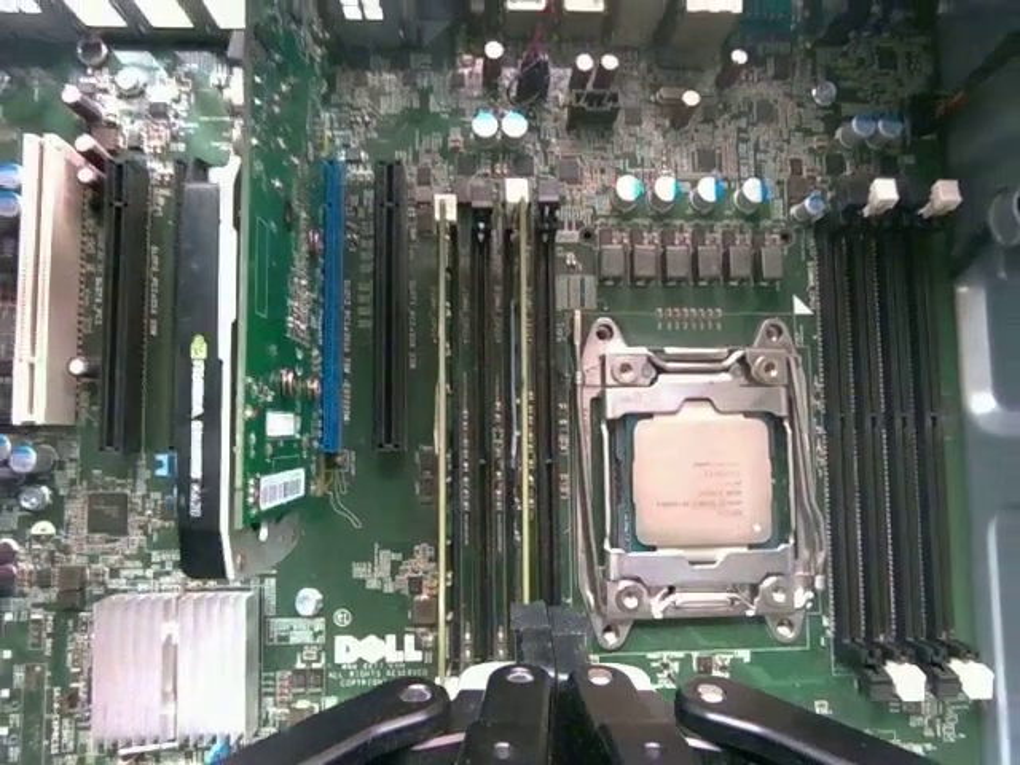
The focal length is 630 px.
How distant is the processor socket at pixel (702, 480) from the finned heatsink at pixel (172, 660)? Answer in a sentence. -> The actual distance between the finned heatsink at pixel (172, 660) and the processor socket at pixel (702, 480) is close to 0.165 meters.
